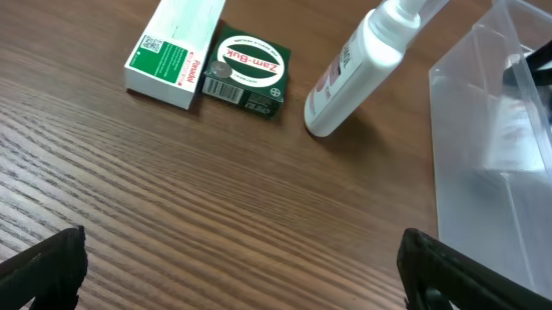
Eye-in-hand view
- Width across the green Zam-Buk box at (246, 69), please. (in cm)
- Close to 6.2 centimeters.
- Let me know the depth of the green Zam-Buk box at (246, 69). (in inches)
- 10.1 inches, roughly.
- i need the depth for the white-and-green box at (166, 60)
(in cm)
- Around 23.6 centimeters.
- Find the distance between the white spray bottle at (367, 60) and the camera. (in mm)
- About 202 millimeters from the camera.
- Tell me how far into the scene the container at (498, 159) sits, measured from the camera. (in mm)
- 229 millimeters.
